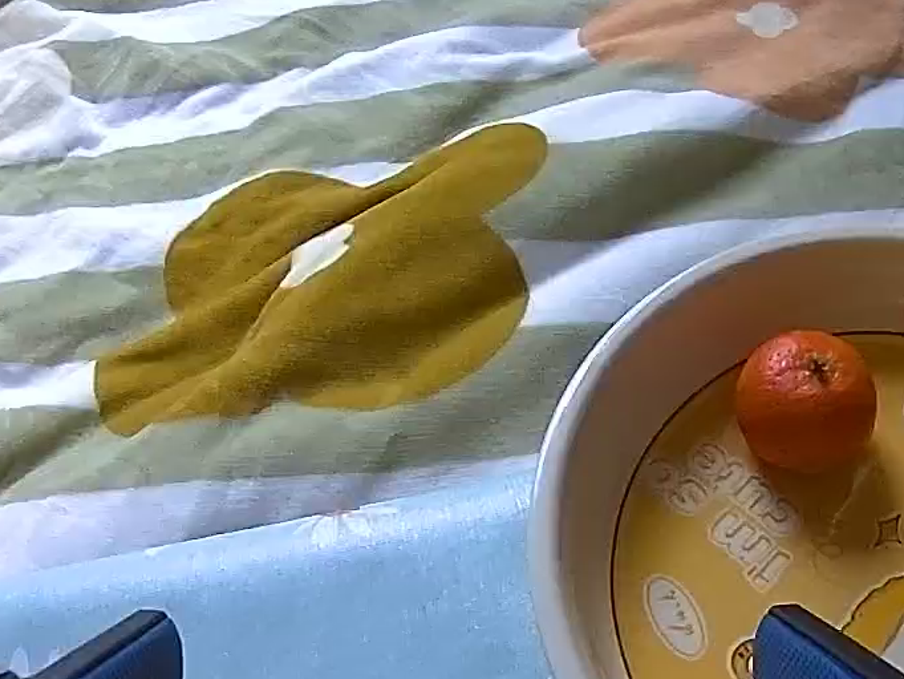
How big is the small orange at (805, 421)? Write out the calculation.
Physical size ≈ 3.8 cm
Edge pixels: (805, 330), (805, 476)
Apparent size = 476 − 330 = 146 px
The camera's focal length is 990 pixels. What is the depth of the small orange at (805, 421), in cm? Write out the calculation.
Depth = focal length × physical size / apparent size = 990 × 3.8 / 146 = 25.8 cm
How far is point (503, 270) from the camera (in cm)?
55.8
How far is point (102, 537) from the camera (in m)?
0.473
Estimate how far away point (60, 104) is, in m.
0.741
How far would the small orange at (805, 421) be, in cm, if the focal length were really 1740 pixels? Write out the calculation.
Depth = focal length × physical size / apparent size = 1740 × 3.8 / 146 = 45.3 cm
